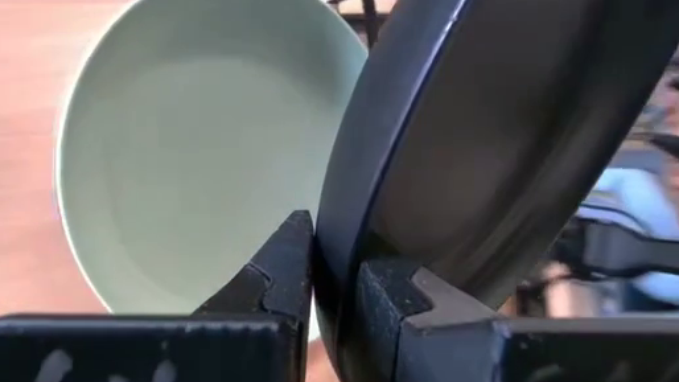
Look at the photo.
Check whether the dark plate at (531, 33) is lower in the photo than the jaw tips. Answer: Nope.
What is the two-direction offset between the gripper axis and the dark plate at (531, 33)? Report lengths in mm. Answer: Move 64 millimetres right and 47 millimetres up.
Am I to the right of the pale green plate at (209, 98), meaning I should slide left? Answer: yep
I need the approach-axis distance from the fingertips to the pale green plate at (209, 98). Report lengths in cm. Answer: About 12.8 centimetres.
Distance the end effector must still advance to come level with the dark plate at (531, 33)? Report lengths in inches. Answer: 1.5 inches forward.
